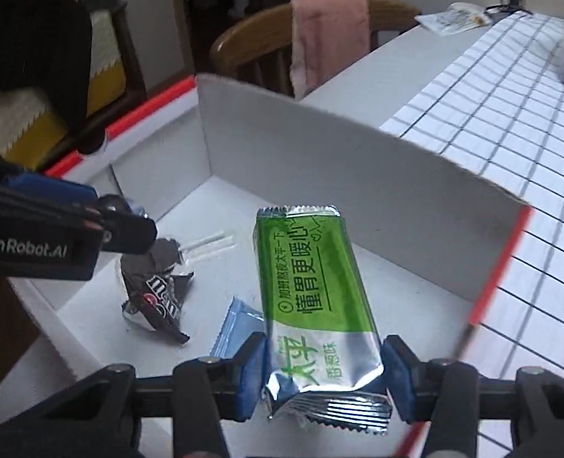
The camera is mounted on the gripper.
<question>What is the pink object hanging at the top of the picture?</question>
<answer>It appears to be a piece of cloth, such as a towel, draped over a chair.</answer>
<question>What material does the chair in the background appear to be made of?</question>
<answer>The chair appears to be made of wood.</answer>
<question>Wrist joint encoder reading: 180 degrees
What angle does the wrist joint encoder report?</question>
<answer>The wrist joint encoder reports an angle of 180 degrees.</answer>
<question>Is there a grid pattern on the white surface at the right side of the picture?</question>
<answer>Yes, there is.</answer>
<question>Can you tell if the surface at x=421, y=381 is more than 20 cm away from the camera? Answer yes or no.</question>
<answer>no</answer>
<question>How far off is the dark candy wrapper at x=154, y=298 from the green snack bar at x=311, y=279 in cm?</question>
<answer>Roughly 14.7 cm in a straight line.</answer>
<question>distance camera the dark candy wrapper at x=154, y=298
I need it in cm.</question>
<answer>26.7 cm.</answer>
